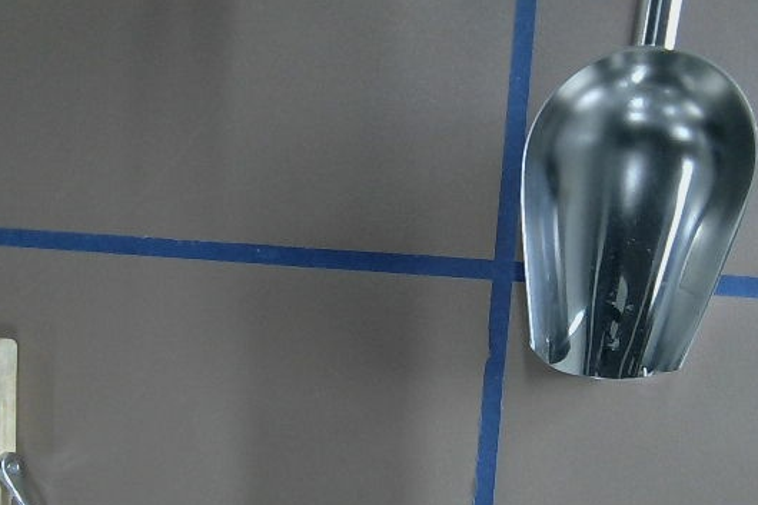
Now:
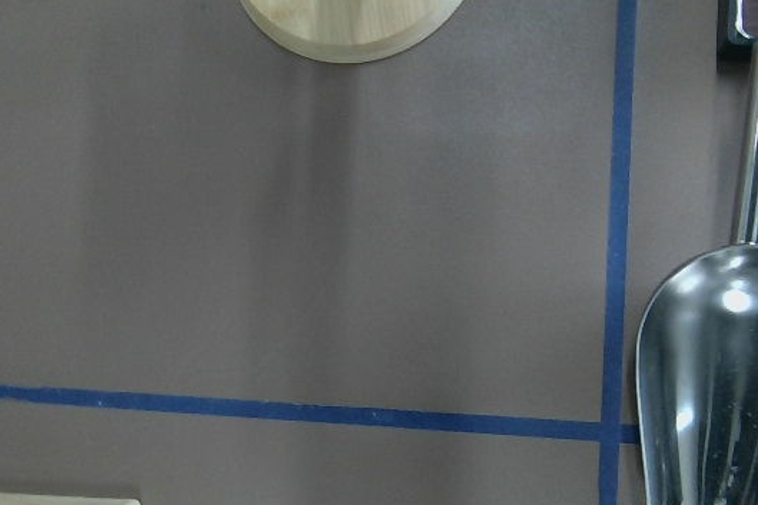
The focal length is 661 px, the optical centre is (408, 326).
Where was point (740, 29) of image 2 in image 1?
out of view
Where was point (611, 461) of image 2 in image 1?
[503, 300]
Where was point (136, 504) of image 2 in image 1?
[12, 343]
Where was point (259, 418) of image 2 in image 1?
[138, 254]
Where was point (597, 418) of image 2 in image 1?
[490, 255]
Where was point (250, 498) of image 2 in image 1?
[130, 338]
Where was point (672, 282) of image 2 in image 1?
[563, 92]
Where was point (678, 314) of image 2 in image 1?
[569, 130]
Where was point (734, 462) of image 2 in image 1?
[624, 297]
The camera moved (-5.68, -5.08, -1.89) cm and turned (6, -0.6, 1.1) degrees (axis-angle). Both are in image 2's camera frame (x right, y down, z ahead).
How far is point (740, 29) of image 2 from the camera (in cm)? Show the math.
In image 1: out of view, so can't triangulate
Depth ≈ 34.6 cm
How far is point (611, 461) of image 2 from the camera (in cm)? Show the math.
In image 1: (503, 300)
Lens distortion: small
Corrected for the turn = (503, 300) rotated by (-6, 0.6, -1.1) degrees = (510, 367)
Shift in x = 510 - 611 = -101 px
Pixels from centre = 510 - 408 = 102 px
Depth = (focal length · move right - pixels from centre · move ahead) / shift = (661 · (-5.68) - 102 · (-1.89)) / (-101) = (-3754.48 - (-192.78)) / (-101) = -3561.7 / (-101) = 35.3 cm
